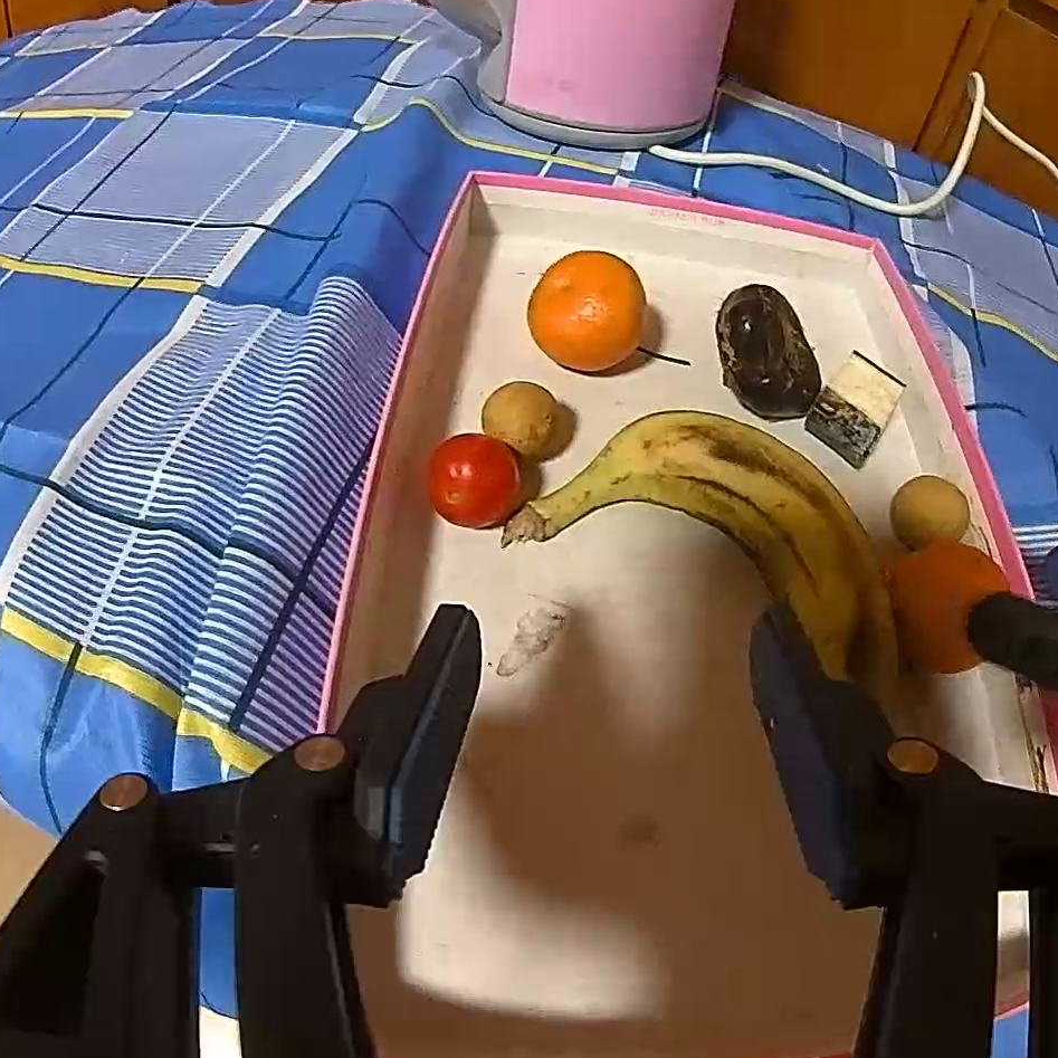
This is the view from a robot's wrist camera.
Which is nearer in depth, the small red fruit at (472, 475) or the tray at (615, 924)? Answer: the tray
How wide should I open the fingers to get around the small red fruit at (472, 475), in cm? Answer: 2.5 centimetres
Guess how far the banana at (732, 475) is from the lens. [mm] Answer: 193 millimetres
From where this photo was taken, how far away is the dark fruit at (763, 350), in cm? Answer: 22.1 centimetres
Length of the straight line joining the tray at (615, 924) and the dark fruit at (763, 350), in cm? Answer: 17.5 centimetres
